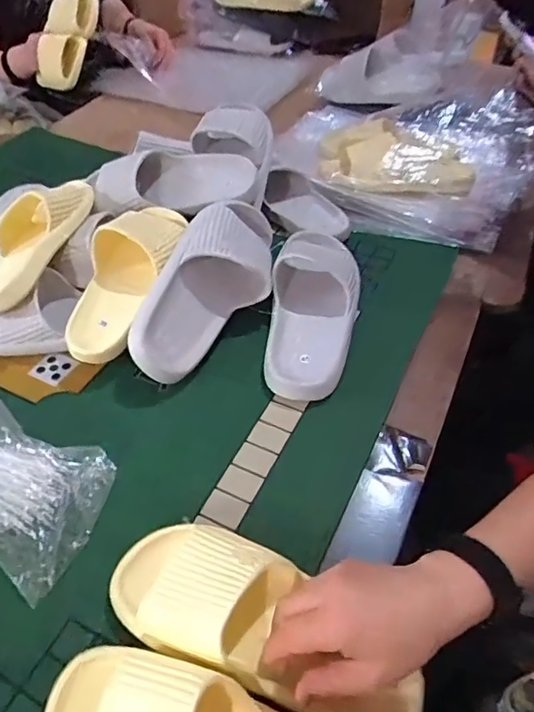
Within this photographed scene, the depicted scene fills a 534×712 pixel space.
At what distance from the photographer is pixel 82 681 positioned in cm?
38.5

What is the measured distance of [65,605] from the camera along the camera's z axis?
0.440 m

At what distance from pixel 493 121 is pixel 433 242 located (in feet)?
0.893

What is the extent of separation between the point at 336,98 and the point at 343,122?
0.147 meters

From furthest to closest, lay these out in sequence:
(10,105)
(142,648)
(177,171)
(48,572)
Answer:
(10,105)
(177,171)
(48,572)
(142,648)

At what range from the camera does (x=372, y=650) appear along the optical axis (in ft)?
1.136

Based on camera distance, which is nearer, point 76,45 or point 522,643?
point 522,643

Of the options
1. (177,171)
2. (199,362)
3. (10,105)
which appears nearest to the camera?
(199,362)

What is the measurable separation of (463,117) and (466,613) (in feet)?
2.617

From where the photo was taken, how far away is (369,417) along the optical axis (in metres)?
0.755

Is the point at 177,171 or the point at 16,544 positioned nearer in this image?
the point at 16,544

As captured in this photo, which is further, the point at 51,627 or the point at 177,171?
the point at 177,171

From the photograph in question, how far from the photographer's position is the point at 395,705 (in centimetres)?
37.4

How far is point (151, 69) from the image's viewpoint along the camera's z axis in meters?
1.306

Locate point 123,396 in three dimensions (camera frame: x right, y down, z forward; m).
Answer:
(-0.166, 0.046, 0.601)

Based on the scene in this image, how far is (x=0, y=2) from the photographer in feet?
3.878

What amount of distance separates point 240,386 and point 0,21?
114.0cm

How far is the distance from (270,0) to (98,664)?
1.471 meters

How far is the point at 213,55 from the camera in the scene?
1387mm

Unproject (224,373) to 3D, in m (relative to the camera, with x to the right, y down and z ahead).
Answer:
(-0.051, 0.021, 0.633)

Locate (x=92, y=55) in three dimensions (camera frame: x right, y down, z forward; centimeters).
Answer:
(-37.8, -65.2, 112.9)

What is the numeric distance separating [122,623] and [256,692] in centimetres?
11.8

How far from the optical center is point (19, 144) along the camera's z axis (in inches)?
38.98
